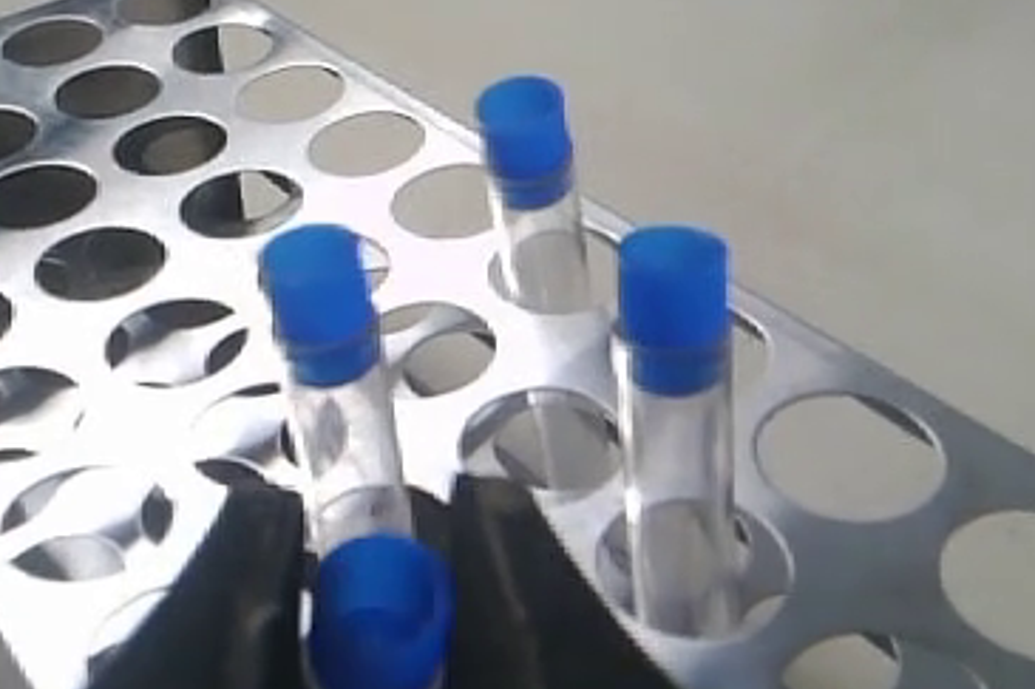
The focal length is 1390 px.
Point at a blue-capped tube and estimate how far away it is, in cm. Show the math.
Location: (676, 267)
Edge pixels: (622, 433), (730, 429)
Size in the image = sqrt((730 - 622)^2 + (433 - 429)^2) = 108 px
Real size ≈ 1.2 cm
Depth = focal length * real size / size in the image = 1390 * 1.2 / 108 = 15.4 cm
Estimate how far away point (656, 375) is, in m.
0.15
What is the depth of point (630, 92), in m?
0.42
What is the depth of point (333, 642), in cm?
10.9
